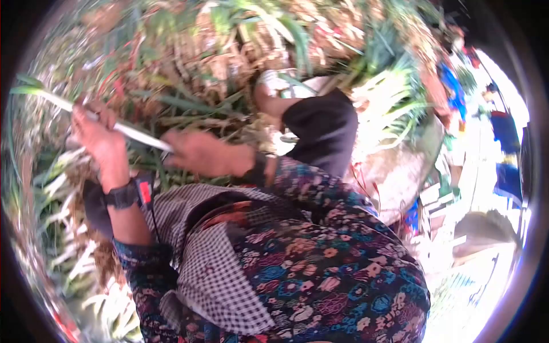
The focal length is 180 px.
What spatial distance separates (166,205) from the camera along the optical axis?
14.97 inches

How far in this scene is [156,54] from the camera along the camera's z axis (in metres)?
0.535

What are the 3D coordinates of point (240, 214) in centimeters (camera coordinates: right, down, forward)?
(-5.2, 9.3, 33.1)

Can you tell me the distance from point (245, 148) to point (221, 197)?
0.186 meters

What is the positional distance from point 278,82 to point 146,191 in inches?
28.55

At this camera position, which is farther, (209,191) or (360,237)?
(209,191)

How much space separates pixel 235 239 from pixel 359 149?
2.829 ft

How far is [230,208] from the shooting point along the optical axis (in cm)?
35.4

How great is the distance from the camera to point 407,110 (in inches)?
31.26

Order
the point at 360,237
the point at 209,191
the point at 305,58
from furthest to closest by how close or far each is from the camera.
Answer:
1. the point at 305,58
2. the point at 209,191
3. the point at 360,237

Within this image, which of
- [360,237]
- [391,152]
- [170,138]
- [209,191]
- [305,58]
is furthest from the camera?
[391,152]

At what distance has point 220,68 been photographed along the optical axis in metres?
0.607

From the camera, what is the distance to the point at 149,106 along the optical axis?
574 mm

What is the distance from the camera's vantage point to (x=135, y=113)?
1.984 feet

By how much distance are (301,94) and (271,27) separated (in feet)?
1.229

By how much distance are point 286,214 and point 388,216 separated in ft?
2.872

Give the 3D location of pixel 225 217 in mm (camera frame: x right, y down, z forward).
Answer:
(-82, 98, 325)

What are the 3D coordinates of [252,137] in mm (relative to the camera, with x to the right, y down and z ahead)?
(-53, -106, 622)

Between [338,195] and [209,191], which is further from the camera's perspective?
[209,191]

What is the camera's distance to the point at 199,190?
0.498 meters

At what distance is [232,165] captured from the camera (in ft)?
0.890

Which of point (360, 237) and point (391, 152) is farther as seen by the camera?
point (391, 152)

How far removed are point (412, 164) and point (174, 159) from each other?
1185mm
